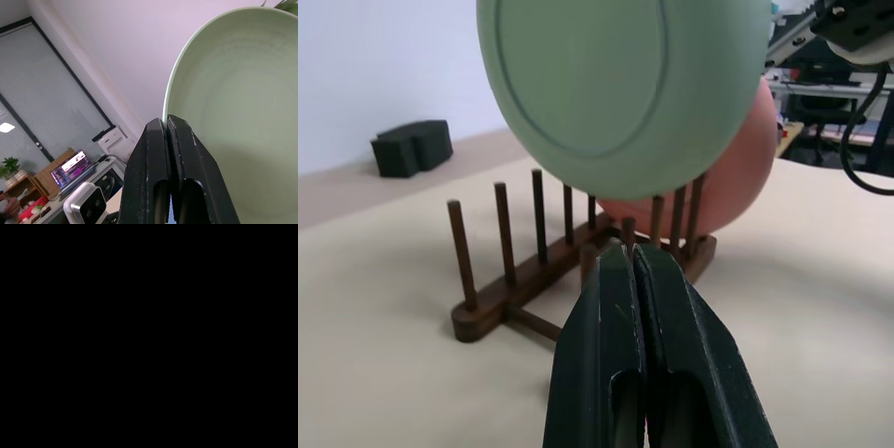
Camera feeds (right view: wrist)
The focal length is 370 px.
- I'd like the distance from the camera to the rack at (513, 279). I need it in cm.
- 27.9cm
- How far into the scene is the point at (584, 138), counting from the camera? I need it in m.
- 0.225m
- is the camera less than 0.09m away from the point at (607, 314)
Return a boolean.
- True
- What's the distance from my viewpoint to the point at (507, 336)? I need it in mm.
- 249mm
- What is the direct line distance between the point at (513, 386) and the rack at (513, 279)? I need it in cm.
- 8.7cm
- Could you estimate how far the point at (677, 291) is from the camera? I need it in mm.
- 73mm
